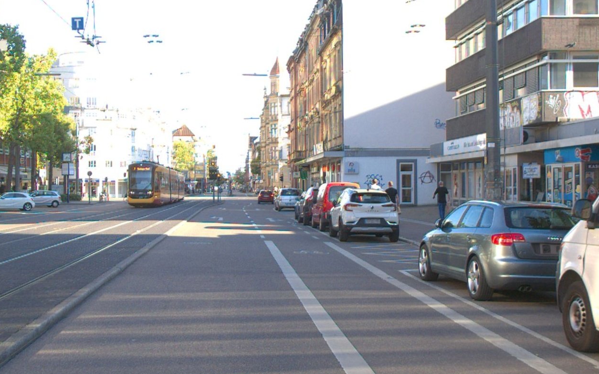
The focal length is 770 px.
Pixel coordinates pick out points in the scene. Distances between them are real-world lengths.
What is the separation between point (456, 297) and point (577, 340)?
3656 millimetres

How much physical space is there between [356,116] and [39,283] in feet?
144

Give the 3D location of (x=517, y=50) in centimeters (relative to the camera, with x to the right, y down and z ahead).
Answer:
(1007, -605, 3638)

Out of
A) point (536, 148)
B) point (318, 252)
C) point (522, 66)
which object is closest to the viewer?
point (318, 252)

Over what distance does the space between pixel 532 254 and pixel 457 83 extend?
1421 inches

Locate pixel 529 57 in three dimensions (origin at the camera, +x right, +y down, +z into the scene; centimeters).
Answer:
(1023, -552, 3496)

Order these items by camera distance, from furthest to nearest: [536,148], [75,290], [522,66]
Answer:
[522,66] → [536,148] → [75,290]

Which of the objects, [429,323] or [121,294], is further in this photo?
[121,294]

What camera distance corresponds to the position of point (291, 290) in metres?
11.8

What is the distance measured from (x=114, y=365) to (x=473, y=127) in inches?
1503

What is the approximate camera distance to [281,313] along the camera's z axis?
32.0 feet

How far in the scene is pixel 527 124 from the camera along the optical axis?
3517 cm

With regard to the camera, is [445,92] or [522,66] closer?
[522,66]

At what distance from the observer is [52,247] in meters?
19.0

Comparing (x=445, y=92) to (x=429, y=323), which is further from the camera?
(x=445, y=92)

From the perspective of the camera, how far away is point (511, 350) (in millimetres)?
7665

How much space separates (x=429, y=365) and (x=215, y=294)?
4.88m

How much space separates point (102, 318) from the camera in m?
8.88

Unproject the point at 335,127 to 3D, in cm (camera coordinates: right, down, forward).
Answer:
(275, -436, 5890)

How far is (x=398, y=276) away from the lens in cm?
1450

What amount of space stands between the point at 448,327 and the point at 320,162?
5562 centimetres

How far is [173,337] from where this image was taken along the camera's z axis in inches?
311

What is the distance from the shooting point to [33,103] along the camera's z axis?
75.1m
